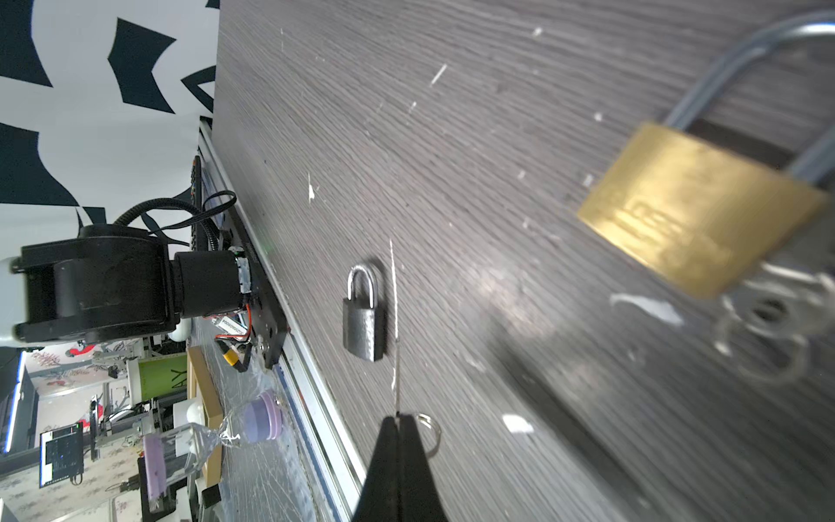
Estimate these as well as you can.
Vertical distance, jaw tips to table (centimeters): 4.5
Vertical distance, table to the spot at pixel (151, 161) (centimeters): 6.1
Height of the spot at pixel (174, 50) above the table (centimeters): 3.4
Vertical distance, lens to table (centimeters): 10.5
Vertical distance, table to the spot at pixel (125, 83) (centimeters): 8.8
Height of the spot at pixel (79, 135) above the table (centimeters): 13.9
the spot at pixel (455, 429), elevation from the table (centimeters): 0.0
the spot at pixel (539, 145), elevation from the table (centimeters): 0.0
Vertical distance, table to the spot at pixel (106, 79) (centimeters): 10.7
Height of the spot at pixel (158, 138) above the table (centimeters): 5.3
